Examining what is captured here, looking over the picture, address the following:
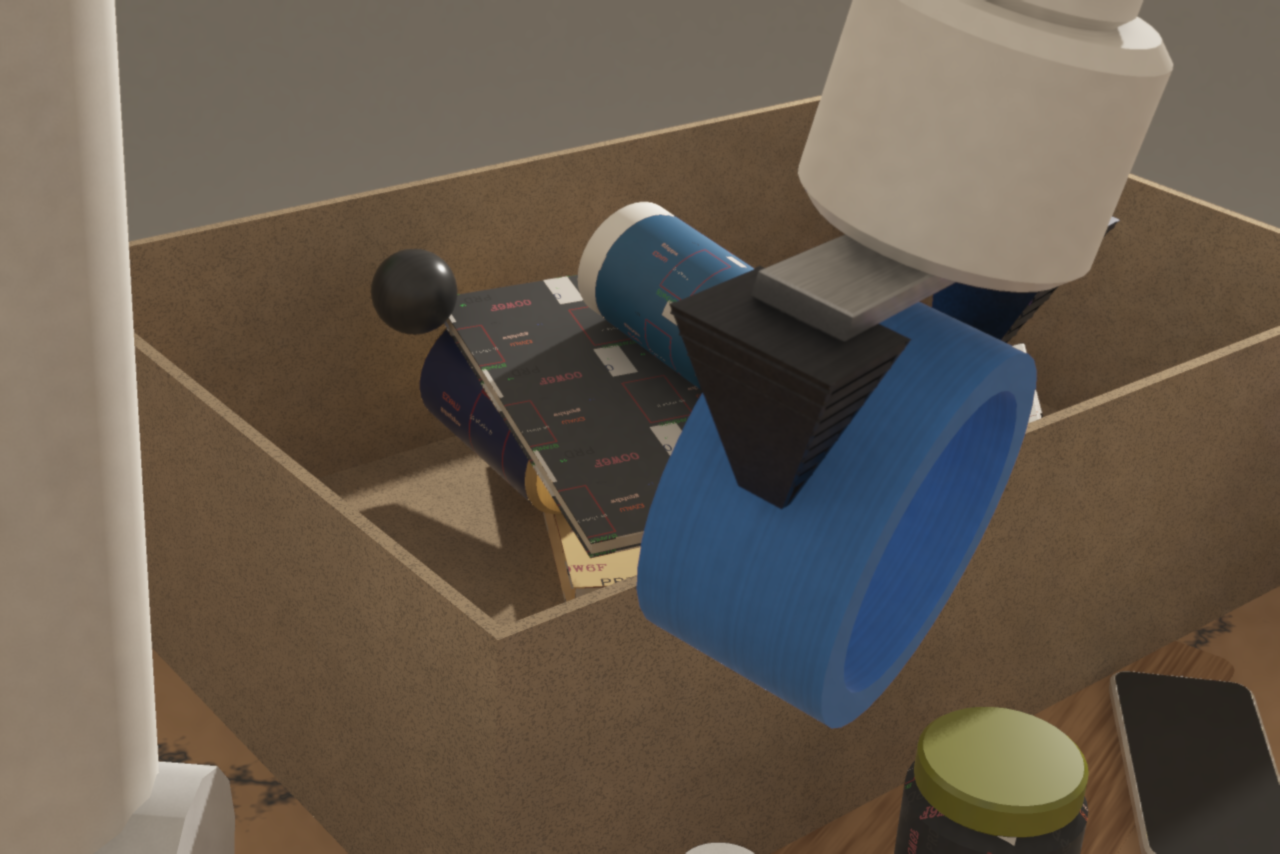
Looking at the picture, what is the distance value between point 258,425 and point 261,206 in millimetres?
2625

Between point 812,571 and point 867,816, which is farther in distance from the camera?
point 867,816

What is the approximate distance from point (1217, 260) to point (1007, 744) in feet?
1.530

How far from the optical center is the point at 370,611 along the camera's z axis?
0.717 metres

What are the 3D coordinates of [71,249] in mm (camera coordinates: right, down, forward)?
(-156, -49, 507)

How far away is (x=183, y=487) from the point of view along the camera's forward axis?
0.834m

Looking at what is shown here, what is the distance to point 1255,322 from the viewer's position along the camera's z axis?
3.507 ft

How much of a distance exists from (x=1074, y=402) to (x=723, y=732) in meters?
0.524

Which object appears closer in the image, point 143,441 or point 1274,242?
point 143,441

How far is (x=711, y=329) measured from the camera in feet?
1.091

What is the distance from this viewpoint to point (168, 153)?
12.487 feet

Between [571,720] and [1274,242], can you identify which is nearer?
[571,720]

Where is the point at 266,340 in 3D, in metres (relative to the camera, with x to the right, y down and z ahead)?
(-0.205, -0.047, 1.014)

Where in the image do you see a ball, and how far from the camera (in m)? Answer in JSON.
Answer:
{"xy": [414, 291], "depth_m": 0.975}

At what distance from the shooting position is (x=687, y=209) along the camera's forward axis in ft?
3.870

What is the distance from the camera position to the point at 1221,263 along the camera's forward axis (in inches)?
42.39

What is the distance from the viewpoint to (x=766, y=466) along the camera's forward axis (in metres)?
0.361

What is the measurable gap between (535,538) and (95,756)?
47.2 centimetres
